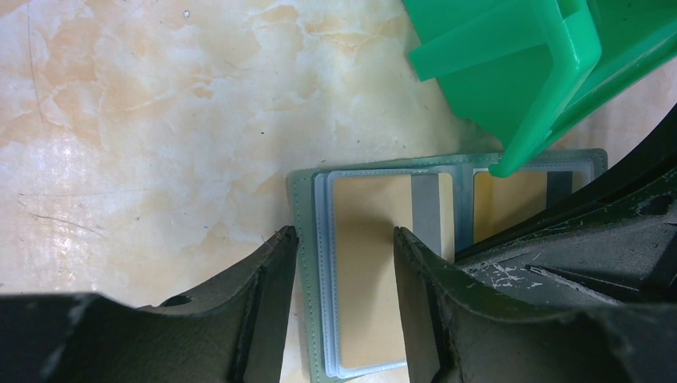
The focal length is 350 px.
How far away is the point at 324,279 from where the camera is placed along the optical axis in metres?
0.156

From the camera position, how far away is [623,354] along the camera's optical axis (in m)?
0.032

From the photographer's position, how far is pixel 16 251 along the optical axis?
0.126 m

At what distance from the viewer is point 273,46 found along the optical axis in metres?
0.141

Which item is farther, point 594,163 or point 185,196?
point 594,163

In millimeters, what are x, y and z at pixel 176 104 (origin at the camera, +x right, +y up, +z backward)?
(-65, 34, -134)

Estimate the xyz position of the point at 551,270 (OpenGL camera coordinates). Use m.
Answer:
(0.082, -0.031, -0.135)

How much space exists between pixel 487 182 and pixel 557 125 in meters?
0.039

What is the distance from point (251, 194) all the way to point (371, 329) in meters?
0.084

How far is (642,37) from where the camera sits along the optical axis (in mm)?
142

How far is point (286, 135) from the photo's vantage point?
0.483ft

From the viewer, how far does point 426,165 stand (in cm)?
16.2

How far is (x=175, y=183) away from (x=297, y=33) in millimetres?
79

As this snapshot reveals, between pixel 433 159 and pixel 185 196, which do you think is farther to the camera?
pixel 433 159

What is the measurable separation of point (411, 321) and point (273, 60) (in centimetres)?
11.3

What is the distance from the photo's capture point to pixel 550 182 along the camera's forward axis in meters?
0.175

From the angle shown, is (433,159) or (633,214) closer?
(633,214)
